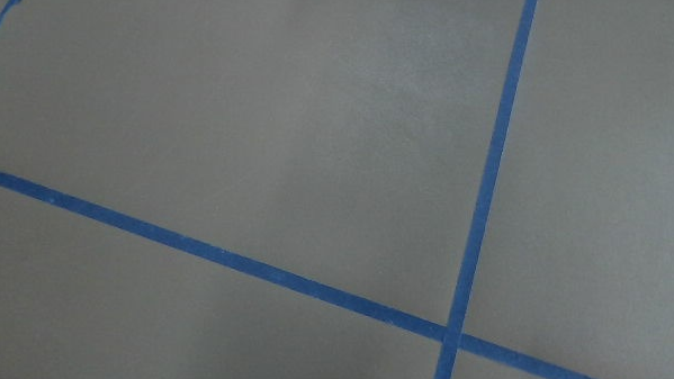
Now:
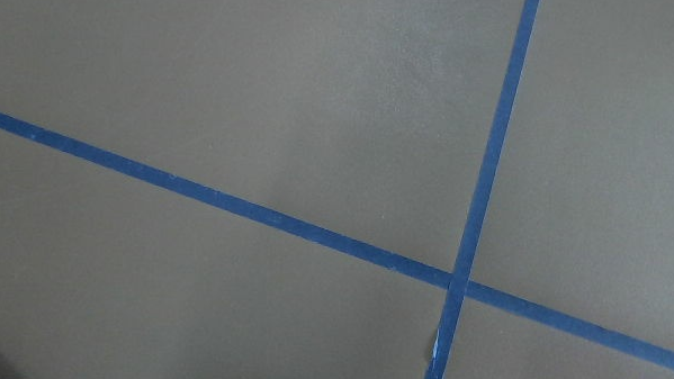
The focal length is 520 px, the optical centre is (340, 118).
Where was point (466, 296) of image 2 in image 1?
[459, 348]
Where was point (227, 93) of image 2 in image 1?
[232, 155]
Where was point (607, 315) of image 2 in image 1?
[592, 364]
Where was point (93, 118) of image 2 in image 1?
[107, 182]
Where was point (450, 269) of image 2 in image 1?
[444, 322]
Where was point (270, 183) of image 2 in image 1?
[273, 242]
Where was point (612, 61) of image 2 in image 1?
[594, 116]
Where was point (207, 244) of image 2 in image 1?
[215, 302]
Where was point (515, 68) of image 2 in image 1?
[502, 125]
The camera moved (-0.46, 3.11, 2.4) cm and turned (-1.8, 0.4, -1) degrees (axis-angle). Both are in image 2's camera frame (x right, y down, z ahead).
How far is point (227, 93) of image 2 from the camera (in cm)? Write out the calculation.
In image 1: (232, 155)
Lens distortion: small
Corrected for the turn = (232, 155) rotated by (1.8, -0.4, 1) degrees = (228, 137)
Shift in y = 137 - 93 = 44 px
Pixels from centre = 137 - 118 = 19 px
Depth = (focal length · move down - pixels from centre · move ahead) / shift = (520 · 3.11 - 19 · 2.4) / 44 = (1617.2 - 45.6) / 44 = 1571.6 / 44 = 35.7 cm
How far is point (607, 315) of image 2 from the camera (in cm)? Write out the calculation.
In image 1: (592, 364)
Lens distortion: small
Corrected for the turn = (592, 364) rotated by (1.8, -0.4, 1) degrees = (580, 348)
Shift in y = 348 - 315 = 33 px
Pixels from centre = 348 - 118 = 230 px
Depth = (focal length · move down - pixels from centre · move ahead) / shift = (520 · 3.11 - 230 · 2.4) / 33 = (1617.2 - 552) / 33 = 1065.2 / 33 = 32.3 cm
